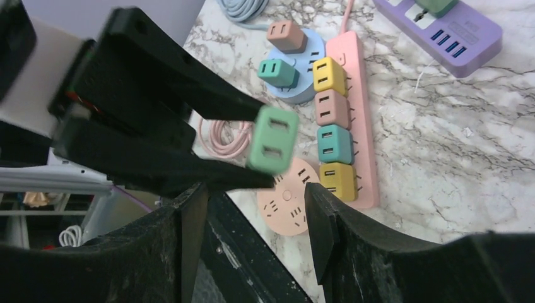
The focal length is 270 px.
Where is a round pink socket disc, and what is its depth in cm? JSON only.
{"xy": [287, 195], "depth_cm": 37.5}
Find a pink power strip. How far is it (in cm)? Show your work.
Pixel: (363, 125)
Opposite edges: (342, 34), (366, 207)
Size in pixels = √((366 - 342)² + (207 - 34)²) = 175 px
Physical size ≈ 22.6 cm
Distance = focal length · physical size / size in pixels = 270 · 22.6 / 175 = 34.9 cm
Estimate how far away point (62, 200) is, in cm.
222.2
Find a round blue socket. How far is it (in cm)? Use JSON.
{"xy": [304, 63], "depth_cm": 39.2}
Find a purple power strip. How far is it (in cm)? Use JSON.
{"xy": [442, 31], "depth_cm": 28.6}
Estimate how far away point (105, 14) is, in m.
0.576
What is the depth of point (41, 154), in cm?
23.0
